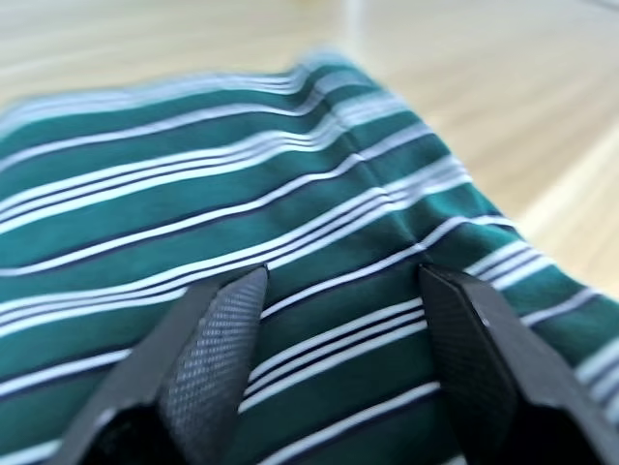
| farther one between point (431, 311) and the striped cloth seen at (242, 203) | striped cloth seen at (242, 203) |
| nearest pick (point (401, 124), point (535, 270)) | point (535, 270) |
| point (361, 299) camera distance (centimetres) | 10 |
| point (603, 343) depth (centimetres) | 8 |
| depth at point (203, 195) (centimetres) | 11 |
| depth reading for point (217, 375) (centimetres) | 7 |
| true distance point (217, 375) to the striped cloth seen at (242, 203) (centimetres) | 7 |
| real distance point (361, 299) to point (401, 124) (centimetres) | 9 |
